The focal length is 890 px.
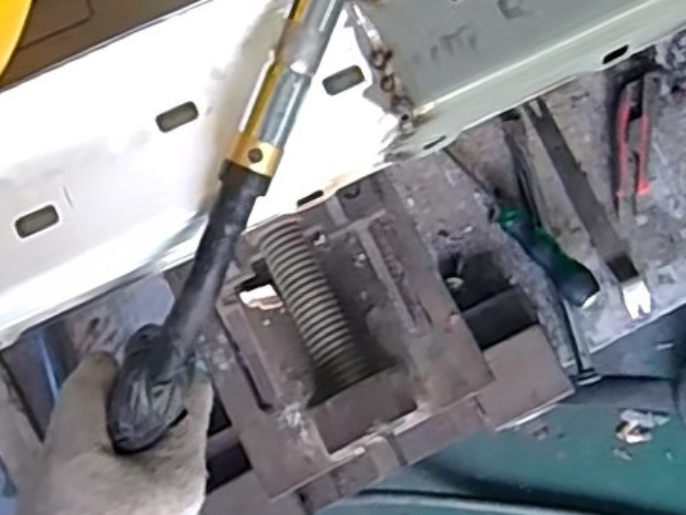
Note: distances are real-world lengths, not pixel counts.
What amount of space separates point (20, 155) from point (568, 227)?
0.58 meters

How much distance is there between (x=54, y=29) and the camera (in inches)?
16.99

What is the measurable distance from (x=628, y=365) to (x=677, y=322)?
4.03 inches

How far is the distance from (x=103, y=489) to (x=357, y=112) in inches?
8.72

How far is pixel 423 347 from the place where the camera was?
1.954 ft

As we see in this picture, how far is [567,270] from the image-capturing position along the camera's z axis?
0.80 m

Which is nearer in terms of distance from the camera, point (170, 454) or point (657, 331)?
point (170, 454)

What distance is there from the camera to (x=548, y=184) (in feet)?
2.84

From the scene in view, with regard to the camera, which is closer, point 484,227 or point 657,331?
point 484,227

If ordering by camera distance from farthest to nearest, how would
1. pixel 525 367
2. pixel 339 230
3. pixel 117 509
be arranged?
1. pixel 525 367
2. pixel 339 230
3. pixel 117 509

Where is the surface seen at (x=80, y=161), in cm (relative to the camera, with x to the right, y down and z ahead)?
(-12.2, -4.5, 41.8)

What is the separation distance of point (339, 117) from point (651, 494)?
1.07m

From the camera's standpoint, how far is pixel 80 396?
1.510 feet

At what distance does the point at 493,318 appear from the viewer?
0.81 metres

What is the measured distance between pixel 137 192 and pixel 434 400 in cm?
26.5

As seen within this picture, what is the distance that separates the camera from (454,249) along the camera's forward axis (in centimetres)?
85.4

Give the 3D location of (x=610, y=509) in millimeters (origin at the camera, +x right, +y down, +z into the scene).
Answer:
(390, 367, 1295)

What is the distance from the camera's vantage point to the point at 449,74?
41.5 cm

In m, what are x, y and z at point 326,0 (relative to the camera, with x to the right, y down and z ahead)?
(-0.007, -0.112, 0.384)

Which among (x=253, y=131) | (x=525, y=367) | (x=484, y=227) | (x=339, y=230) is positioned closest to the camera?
(x=253, y=131)

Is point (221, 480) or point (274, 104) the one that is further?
point (221, 480)

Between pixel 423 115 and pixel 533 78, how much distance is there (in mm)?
68

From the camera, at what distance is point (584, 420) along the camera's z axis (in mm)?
1329
